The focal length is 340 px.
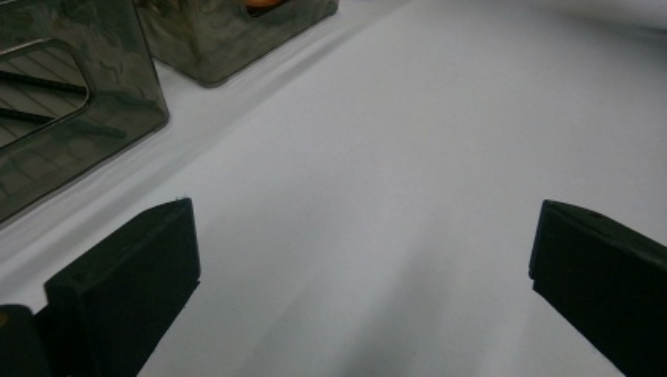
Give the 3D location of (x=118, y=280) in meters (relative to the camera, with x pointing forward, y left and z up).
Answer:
(0.061, 0.039, -0.017)

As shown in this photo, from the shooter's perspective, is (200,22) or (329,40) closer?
(200,22)

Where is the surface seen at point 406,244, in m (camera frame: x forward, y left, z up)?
(0.160, -0.034, -0.026)

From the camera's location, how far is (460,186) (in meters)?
0.18

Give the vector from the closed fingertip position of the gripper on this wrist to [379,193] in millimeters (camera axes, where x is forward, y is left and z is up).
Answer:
(63, -14, 5)

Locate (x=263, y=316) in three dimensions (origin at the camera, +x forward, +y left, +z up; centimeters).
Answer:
(13.4, 2.8, -5.0)

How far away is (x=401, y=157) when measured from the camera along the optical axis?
0.635ft

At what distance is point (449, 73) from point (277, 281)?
7.79 inches

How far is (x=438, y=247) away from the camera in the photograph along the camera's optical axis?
0.16 metres

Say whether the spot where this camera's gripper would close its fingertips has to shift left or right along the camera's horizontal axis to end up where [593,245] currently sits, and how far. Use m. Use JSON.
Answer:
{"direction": "right", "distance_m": 0.044}

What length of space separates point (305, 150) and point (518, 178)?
12.1 cm

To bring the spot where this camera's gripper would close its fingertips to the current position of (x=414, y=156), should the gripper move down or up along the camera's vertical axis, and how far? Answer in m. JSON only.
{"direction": "up", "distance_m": 0.026}

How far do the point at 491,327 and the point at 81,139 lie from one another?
0.20 meters

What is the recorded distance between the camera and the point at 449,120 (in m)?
0.22

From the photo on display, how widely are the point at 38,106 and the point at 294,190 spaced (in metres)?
0.15

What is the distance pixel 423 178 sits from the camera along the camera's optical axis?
0.610 ft

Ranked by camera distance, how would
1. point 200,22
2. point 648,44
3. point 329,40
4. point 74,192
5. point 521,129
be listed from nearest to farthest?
point 74,192
point 200,22
point 521,129
point 329,40
point 648,44

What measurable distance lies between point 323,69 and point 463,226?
142 millimetres

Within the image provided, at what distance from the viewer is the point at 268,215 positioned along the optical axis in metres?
0.16

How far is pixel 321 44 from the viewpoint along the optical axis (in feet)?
0.84

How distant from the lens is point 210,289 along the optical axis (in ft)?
0.45

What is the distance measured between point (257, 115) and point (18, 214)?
0.396 ft

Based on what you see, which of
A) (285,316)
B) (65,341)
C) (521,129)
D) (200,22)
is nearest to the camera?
(65,341)

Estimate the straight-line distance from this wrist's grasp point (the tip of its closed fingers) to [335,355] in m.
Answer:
0.06

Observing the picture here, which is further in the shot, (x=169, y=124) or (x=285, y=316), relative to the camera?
(x=169, y=124)

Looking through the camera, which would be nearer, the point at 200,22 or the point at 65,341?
the point at 65,341

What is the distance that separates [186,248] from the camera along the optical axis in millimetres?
82
